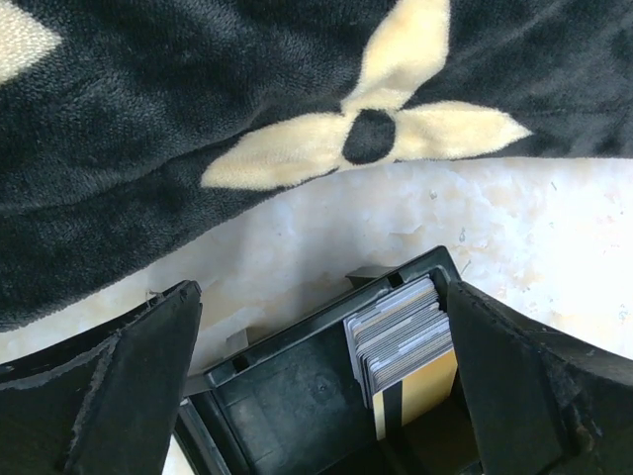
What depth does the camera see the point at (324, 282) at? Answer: ~298 mm
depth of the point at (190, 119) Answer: ~144 mm
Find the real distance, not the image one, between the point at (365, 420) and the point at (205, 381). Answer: ~131 mm
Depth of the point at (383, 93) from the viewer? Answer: ~187 mm
